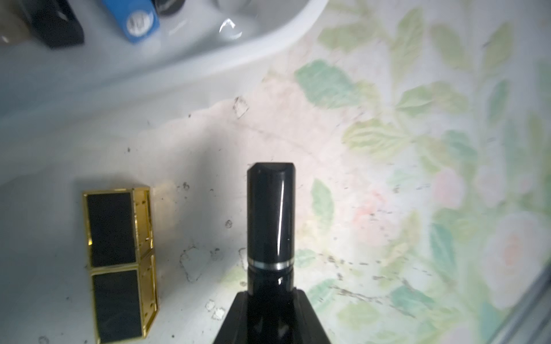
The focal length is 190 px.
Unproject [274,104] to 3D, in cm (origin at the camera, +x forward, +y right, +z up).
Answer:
(12.7, 0.3, 4.9)

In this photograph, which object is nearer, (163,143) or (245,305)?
(245,305)

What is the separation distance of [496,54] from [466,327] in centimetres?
22.8

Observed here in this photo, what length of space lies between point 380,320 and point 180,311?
153 millimetres

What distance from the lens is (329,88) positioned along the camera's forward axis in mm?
135

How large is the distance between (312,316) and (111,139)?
0.430ft

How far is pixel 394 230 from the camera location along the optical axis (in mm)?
154

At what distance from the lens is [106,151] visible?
0.108 meters

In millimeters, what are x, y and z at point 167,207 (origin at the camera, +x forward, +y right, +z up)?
(117, -61, -13)

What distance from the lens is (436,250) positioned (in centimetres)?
16.4

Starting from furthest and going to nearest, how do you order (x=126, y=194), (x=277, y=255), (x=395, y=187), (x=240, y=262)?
(x=395, y=187), (x=240, y=262), (x=126, y=194), (x=277, y=255)

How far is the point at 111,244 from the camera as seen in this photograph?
3.71 inches

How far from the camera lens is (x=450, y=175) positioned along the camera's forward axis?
16.3 centimetres

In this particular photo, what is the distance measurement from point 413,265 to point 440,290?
38mm

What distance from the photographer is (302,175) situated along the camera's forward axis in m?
0.134

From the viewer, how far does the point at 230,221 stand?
0.125 metres

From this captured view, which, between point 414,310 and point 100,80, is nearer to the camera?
point 100,80

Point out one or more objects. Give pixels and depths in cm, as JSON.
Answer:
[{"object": "gold-and-black lipstick", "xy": [120, 262], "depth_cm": 9.5}, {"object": "floral mat", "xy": [417, 148], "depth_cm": 15.4}]
